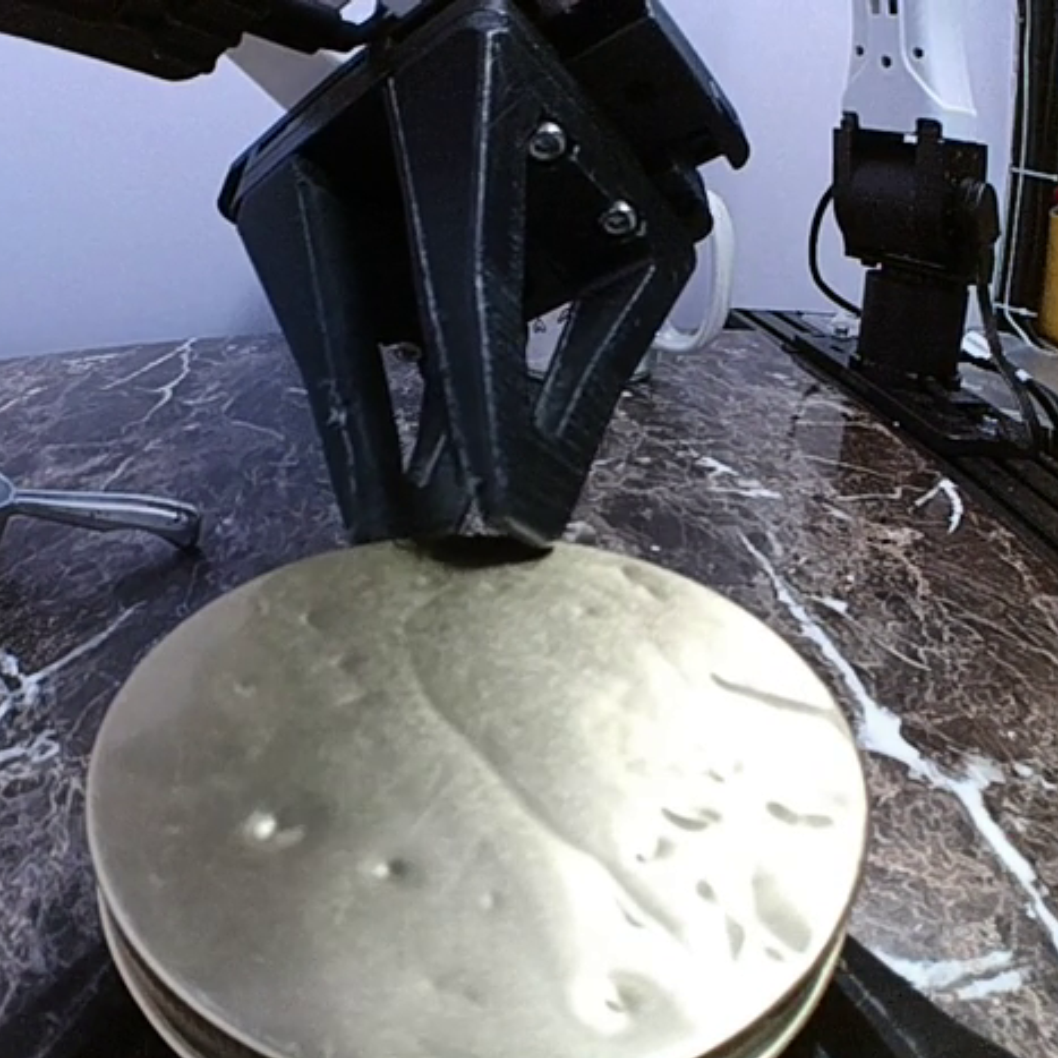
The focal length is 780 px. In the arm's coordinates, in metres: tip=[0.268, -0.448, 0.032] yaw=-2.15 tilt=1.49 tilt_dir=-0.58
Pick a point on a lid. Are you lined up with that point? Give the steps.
Lid: pixel (519, 825)
Where the gripper would land if lowered straight down: (470, 959)
Error right in the picture ≈ 0.005 m
Error up in the picture ≈ -0.008 m, ignoring height (the point only appears above the landing spot because of the viewpoint)
Picture right, in the arm's axes = (cos(yaw), sin(yaw)) = (cos(-2.15), sin(-2.15)) = (-0.547, -0.837)
Picture up, in the arm's axes = (-sin(yaw), cos(yaw)) = (0.837, -0.547)
Move = error right × picture right + error up × picture up = 0.005 × (-0.547, -0.837) + (-0.008) × (0.837, -0.547) = (-0.009, 0.000) m
Goal = tip + move = (0.268, -0.448) + (-0.009, 0.000) = (0.259, -0.448) m
Distance to move = √((-0.009)² + 0.000²) = 0.009 m
Lined up (within 0.02 m)? 0.009 < 0.02, so yes
